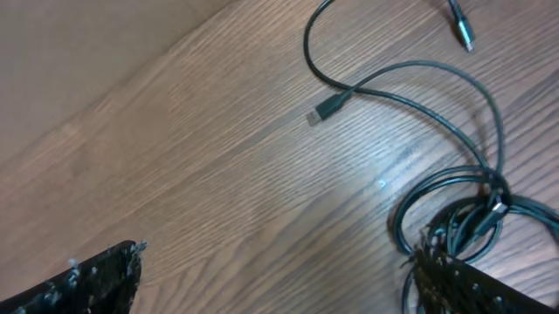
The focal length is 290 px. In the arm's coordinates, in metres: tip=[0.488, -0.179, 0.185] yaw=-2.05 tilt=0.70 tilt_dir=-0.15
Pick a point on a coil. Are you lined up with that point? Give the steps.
Coil: pixel (462, 217)
Where the gripper would land if lowered vertically: (329, 230)
Error right in the image ≈ 0.113 m
Error up in the image ≈ 0.014 m
Image right, in the arm's axes = (cos(yaw), sin(yaw)) = (cos(-2.05), sin(-2.05)) = (-0.461, -0.887)
Image up, in the arm's axes = (-sin(yaw), cos(yaw)) = (0.887, -0.461)
Move = error right * image right + error up * image up = 0.113 * (-0.461, -0.887) + 0.014 * (0.887, -0.461) = (-0.040, -0.107) m
Target = tip + move = (0.488, -0.179) + (-0.040, -0.107) = (0.448, -0.286) m
Length of the move = sqrt((-0.040)^2 + (-0.107)^2) = 0.114 m
Lined up (within 0.02 m)? 0.114 >= 0.02, so no
